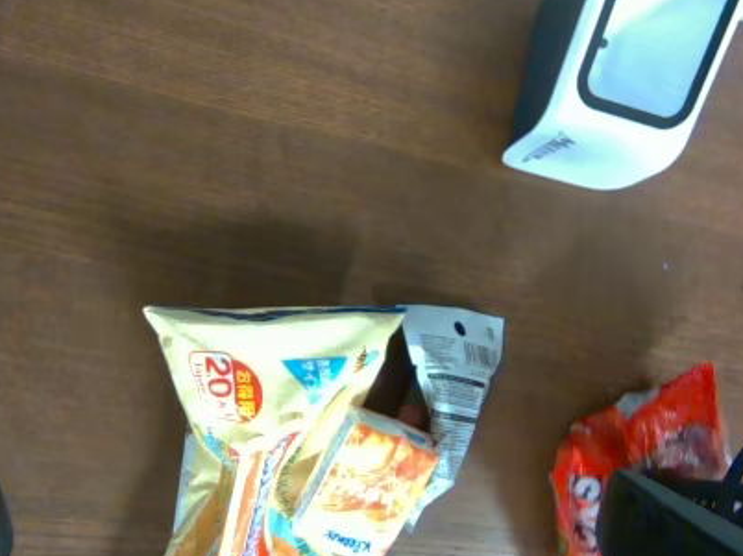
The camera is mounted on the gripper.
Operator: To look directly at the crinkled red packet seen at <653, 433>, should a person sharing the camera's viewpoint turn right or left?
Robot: right
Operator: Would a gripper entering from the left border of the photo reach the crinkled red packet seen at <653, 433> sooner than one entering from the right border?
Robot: no
